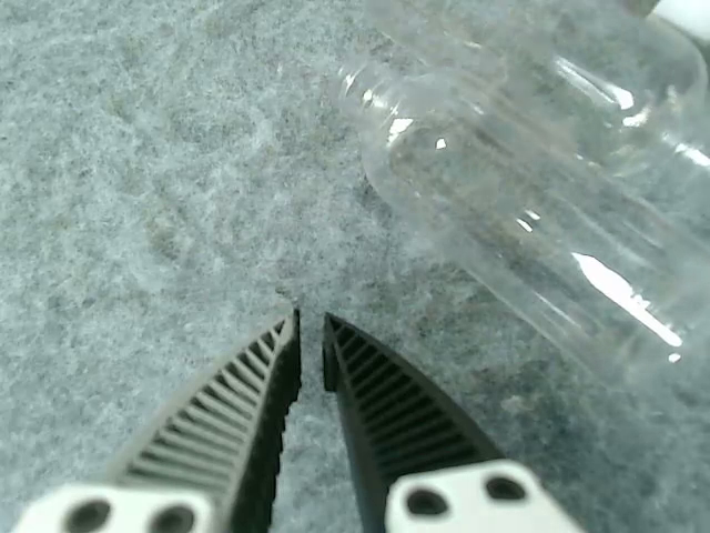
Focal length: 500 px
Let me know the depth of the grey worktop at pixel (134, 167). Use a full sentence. The grey worktop at pixel (134, 167) lies at roughly 0.166 metres from the camera.
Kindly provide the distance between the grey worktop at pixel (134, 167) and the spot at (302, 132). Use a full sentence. Measured in 3D, the distance from the grey worktop at pixel (134, 167) to the spot at (302, 132) is 0.057 metres.
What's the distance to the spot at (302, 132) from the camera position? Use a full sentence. The spot at (302, 132) appears at a camera distance of 0.160 metres.
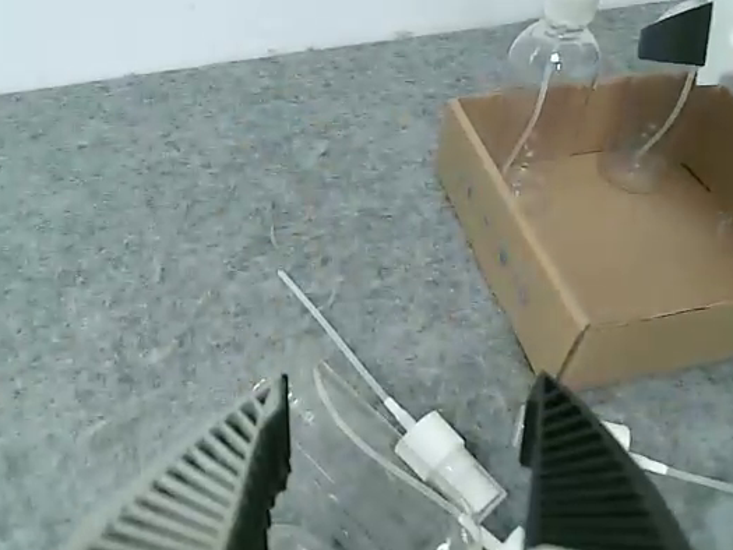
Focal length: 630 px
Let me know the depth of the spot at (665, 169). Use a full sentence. The spot at (665, 169) lies at roughly 0.410 metres from the camera.
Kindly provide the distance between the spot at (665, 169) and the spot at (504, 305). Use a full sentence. Measured in 3D, the distance from the spot at (665, 169) to the spot at (504, 305) is 0.167 metres.
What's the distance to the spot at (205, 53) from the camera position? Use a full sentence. The spot at (205, 53) appears at a camera distance of 0.472 metres.
